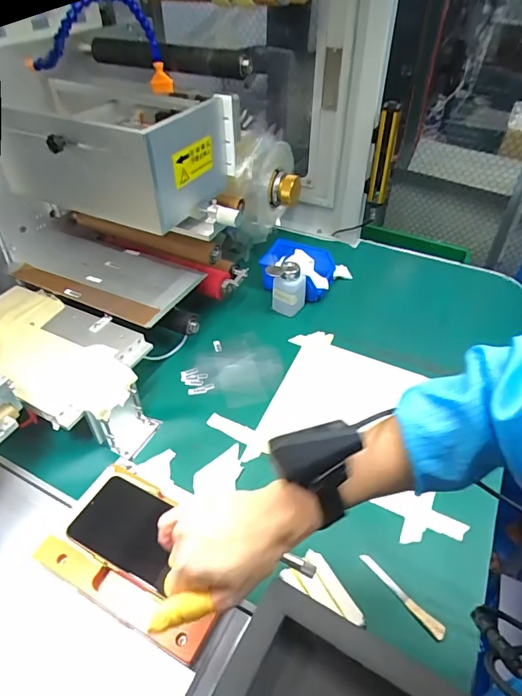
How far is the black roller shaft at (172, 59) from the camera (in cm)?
69.9
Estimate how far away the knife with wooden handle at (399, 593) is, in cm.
52.0
